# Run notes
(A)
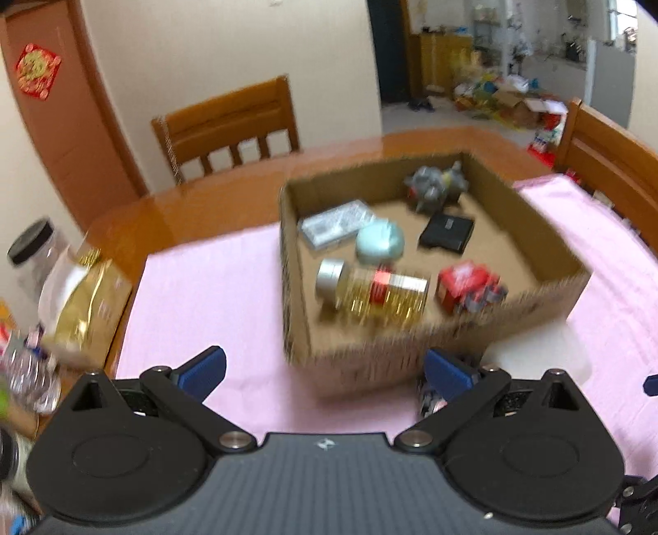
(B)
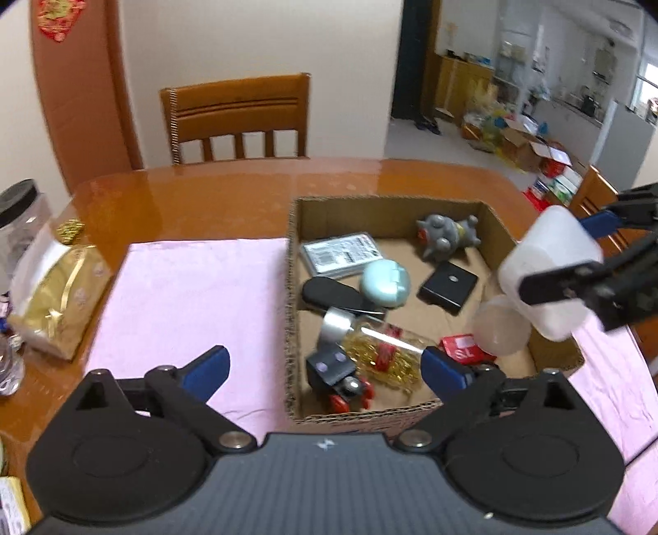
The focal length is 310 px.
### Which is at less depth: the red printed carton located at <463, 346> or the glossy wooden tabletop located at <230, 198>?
red printed carton

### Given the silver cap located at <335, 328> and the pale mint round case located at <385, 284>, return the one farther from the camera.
pale mint round case

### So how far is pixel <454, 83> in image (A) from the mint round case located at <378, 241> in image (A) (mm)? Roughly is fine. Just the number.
3835

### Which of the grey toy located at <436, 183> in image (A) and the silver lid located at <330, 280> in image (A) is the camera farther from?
grey toy

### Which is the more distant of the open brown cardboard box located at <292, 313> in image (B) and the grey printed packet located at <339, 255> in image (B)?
grey printed packet

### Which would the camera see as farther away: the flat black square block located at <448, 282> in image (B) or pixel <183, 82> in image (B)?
pixel <183, 82> in image (B)

